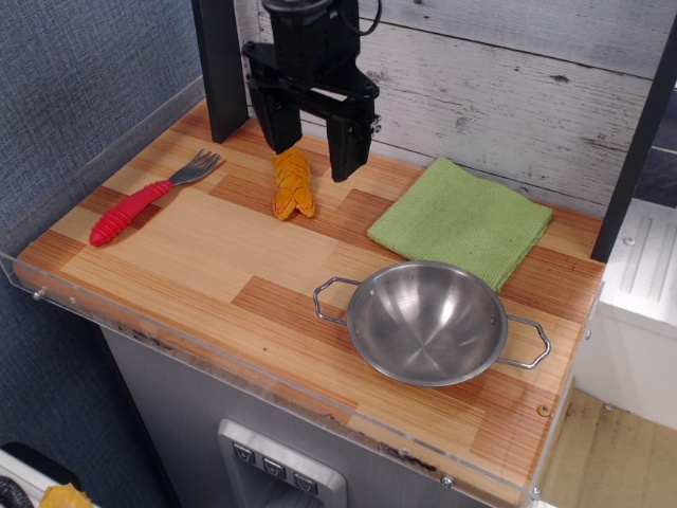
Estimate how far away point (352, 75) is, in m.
0.365
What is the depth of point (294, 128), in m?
0.434
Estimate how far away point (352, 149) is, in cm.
39.5
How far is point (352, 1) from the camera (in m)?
0.362
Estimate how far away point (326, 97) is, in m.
0.384
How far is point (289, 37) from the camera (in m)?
0.354
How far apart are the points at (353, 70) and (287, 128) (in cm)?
7.7
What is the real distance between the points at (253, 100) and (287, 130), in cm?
3.3
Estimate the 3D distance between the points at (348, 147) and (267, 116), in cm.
6.6
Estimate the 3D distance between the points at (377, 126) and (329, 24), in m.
0.061
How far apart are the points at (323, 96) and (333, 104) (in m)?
0.011
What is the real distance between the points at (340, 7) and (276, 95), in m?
0.073
